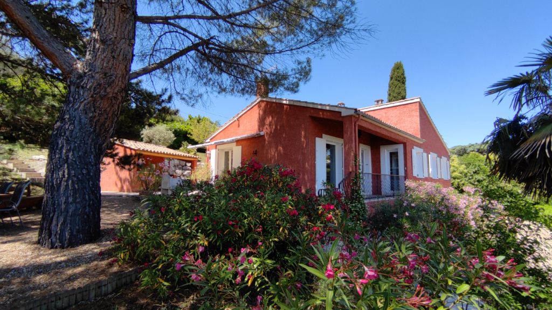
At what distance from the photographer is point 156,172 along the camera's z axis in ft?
38.1

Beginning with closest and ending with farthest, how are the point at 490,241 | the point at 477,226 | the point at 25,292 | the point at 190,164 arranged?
the point at 25,292, the point at 490,241, the point at 477,226, the point at 190,164

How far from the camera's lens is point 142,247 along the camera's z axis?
3.22 m

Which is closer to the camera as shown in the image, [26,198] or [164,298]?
[164,298]

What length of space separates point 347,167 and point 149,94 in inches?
254

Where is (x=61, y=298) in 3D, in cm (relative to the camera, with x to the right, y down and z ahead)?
(-235, 158, 272)

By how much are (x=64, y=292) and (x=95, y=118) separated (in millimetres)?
2944

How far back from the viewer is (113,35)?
15.1ft

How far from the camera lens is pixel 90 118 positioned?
14.5 ft

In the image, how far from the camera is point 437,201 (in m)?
6.53

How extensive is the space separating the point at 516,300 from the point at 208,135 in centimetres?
2417

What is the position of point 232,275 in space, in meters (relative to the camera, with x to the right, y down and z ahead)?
(-0.41, 1.13, 2.32)

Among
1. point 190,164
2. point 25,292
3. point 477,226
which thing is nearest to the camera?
point 25,292

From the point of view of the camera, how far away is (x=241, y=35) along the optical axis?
6758 mm

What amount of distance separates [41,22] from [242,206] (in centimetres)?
680

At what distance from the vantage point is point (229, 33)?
6641mm

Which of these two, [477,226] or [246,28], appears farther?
[246,28]

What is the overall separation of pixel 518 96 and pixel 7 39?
37.4 ft

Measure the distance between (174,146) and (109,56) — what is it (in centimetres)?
2125

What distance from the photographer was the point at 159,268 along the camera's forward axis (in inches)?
118

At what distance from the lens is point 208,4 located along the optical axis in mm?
6109

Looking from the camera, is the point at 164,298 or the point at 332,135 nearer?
the point at 164,298

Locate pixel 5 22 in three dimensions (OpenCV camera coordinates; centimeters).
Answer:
(-624, -307, 572)
